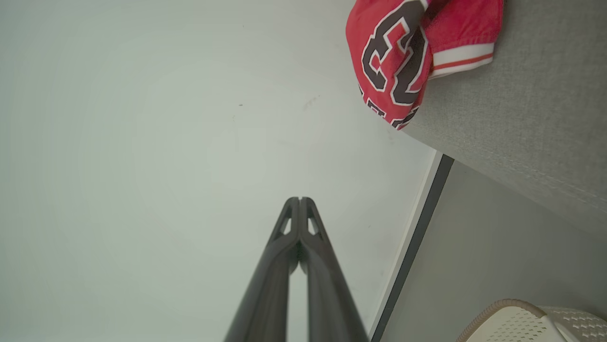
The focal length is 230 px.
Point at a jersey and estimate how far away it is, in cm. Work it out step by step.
Location: (418, 39)
Edges: (353, 64), (482, 64)
Size in pixels = 482 − 353 = 129 px
True size ≈ 11.1 cm
Distance from the camera = focal length × true size / size in pixels = 230 × 11.1 / 129 = 19.8 cm
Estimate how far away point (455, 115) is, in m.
0.22
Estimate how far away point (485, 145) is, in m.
0.20
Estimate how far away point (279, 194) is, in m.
0.67
